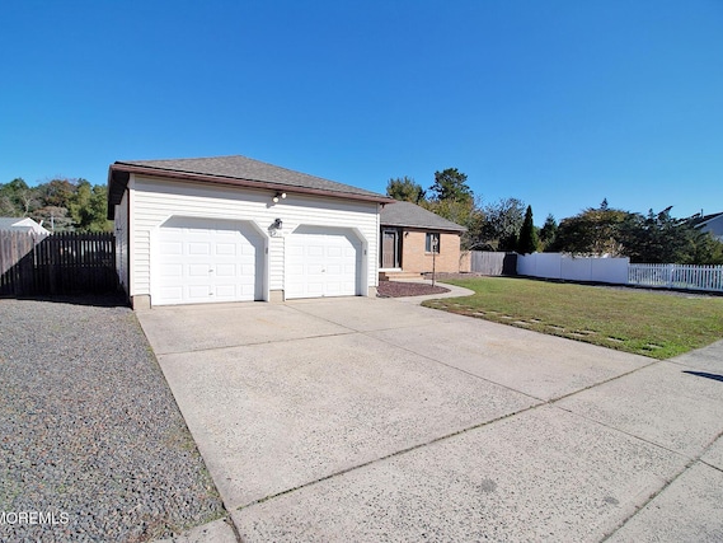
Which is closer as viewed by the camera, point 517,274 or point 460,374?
point 460,374

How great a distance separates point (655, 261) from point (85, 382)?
2593 cm

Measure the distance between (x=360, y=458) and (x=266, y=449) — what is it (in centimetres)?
76

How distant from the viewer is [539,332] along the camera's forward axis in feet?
24.6

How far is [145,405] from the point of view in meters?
3.42

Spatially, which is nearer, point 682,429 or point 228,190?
point 682,429

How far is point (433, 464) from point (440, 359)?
9.23ft

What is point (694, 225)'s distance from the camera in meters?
20.3

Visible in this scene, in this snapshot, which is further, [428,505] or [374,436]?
[374,436]

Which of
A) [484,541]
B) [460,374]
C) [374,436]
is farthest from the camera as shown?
[460,374]

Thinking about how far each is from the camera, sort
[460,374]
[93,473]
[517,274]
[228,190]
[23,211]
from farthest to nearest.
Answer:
[23,211], [517,274], [228,190], [460,374], [93,473]

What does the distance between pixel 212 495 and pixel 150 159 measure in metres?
9.56

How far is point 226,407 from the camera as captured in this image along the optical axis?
11.5 ft

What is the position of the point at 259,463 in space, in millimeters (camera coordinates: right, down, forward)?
(-759, 1430, 2585)

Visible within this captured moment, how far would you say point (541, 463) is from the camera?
277 centimetres

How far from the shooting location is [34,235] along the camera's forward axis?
10171 millimetres

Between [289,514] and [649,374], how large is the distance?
17.7 feet

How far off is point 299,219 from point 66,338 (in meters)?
6.28

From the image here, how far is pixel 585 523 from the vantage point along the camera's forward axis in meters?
2.14

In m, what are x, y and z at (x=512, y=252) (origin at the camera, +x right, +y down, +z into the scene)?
(12.39, -1.55, 29.37)

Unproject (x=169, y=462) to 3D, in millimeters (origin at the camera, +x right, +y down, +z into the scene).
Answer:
(-1410, 1400, 2522)

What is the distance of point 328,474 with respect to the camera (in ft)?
8.18

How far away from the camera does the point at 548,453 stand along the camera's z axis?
292 centimetres
